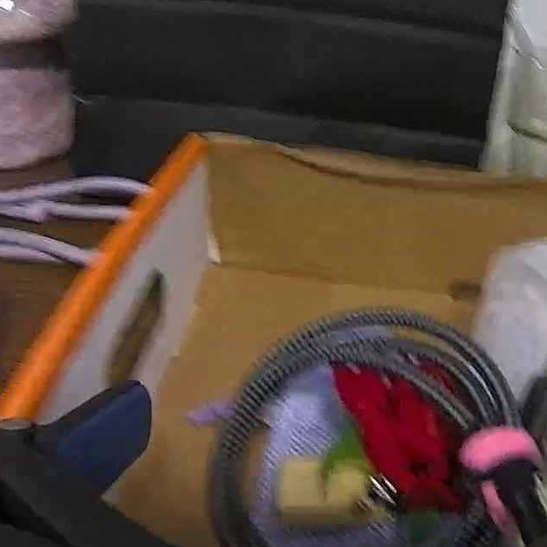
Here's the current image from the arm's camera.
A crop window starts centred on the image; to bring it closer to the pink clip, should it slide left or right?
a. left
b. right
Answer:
b
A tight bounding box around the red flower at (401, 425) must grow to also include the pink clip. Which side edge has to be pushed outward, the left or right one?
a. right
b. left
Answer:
a
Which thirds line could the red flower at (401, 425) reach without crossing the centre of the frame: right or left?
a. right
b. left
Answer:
a
